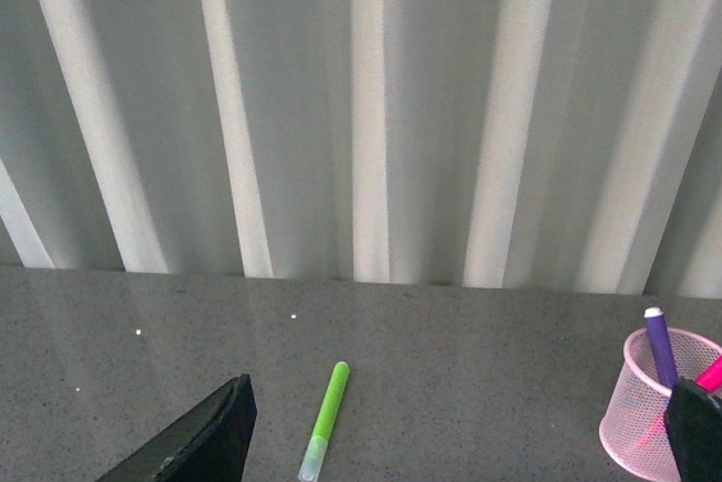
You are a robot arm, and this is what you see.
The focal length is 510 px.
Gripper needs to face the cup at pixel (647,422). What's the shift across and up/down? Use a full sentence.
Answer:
Depth aside, aligning with the cup at pixel (647,422) needs a move of 6.9 inches to the right and 8.5 inches down.
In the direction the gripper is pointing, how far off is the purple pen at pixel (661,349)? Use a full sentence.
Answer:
Ignoring sideways offset, the purple pen at pixel (661,349) is ahead of the fingertips along the gripper's pointing direction by 8.7 inches.
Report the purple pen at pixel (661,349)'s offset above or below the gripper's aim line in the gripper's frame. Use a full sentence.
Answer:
In the tool frame, the vertical correction needed to align with the purple pen at pixel (661,349) is 6.0 inches down.
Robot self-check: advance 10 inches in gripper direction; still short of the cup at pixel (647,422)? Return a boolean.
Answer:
false
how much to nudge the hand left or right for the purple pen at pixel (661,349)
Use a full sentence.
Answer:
Measured sideways from the fingers, the position of the purple pen at pixel (661,349) is 6.9 inches to the right.
